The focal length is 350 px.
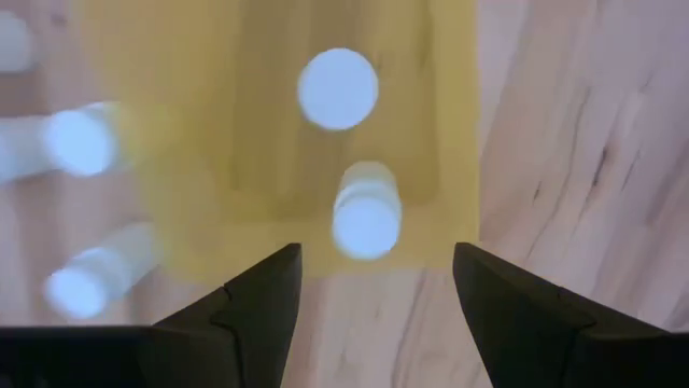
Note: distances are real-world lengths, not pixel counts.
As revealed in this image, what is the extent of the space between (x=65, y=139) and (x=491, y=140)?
25.5 cm

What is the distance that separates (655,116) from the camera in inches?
8.83

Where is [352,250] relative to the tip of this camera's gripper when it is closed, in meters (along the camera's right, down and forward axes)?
(-0.007, 0.012, 0.083)

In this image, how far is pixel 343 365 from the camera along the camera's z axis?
30.9 cm

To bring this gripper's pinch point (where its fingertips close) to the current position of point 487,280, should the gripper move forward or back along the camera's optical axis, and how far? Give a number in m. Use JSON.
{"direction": "back", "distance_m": 0.025}

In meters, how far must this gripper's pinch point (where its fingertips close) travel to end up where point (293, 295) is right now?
0.031

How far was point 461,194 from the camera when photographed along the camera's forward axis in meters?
0.251

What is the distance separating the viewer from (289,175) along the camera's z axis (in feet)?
0.840

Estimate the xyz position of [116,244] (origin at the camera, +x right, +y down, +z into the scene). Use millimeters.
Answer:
(-159, 33, 238)

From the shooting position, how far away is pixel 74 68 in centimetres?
24.2

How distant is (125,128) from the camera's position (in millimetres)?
185

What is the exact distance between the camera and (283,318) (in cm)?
8.4

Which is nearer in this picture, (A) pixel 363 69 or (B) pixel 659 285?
(A) pixel 363 69

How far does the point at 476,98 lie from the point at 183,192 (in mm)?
223

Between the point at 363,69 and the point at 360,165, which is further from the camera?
the point at 360,165

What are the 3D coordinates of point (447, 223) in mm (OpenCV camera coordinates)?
(75, 21, 259)

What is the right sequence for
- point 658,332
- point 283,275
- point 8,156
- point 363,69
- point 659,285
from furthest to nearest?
point 659,285, point 8,156, point 363,69, point 283,275, point 658,332

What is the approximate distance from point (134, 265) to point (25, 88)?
0.497ft

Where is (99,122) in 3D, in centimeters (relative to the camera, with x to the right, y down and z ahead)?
(-13.0, -3.9, 18.1)

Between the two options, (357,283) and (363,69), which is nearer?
(363,69)

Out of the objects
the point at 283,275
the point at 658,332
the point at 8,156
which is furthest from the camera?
the point at 8,156

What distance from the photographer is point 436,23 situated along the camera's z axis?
0.217 meters

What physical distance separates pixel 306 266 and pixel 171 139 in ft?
0.457

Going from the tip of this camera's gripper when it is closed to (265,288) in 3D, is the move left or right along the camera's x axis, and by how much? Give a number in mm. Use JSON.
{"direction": "left", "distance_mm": 28}

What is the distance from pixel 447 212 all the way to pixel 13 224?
0.352 m

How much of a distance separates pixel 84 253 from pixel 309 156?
0.526 feet

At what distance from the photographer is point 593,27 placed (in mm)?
211
